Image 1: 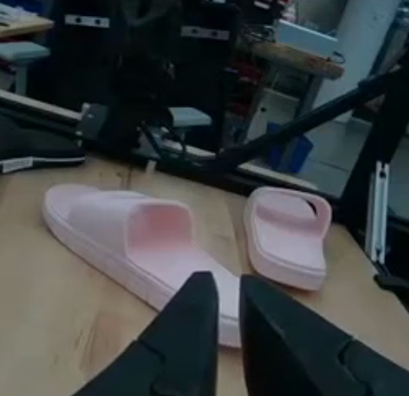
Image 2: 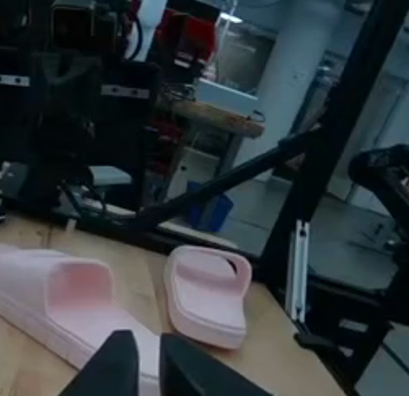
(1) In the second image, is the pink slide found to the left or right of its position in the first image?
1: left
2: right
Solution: 1
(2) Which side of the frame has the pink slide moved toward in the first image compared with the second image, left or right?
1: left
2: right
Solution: 2
